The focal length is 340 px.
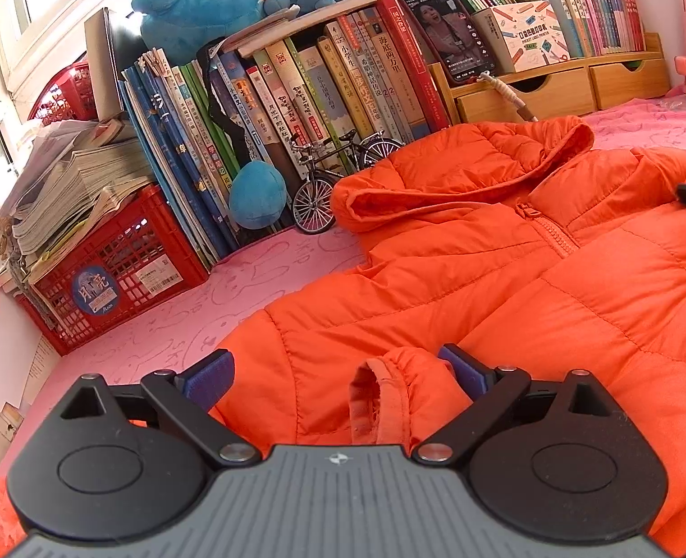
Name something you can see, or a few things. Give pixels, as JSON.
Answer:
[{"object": "cuff", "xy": [384, 395]}]

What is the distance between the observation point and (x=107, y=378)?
0.956 ft

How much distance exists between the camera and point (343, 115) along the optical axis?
400 millimetres

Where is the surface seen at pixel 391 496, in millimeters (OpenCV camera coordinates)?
(8, 37, 48)

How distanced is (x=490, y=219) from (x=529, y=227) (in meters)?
0.03

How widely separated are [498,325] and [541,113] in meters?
0.37

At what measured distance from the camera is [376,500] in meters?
0.05

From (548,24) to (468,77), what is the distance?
15.9cm

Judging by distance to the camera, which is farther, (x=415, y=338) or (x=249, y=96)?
(x=249, y=96)

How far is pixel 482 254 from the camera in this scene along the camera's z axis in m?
0.17

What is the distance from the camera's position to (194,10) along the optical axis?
268 millimetres

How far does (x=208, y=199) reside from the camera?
14.58 inches

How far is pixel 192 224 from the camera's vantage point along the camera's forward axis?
0.38 metres

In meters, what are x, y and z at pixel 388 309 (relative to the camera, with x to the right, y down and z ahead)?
(0.023, 0.015, 0.168)

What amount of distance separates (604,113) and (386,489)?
53.4 cm

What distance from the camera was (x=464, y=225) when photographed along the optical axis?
186mm

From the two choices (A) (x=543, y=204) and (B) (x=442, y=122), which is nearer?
(A) (x=543, y=204)
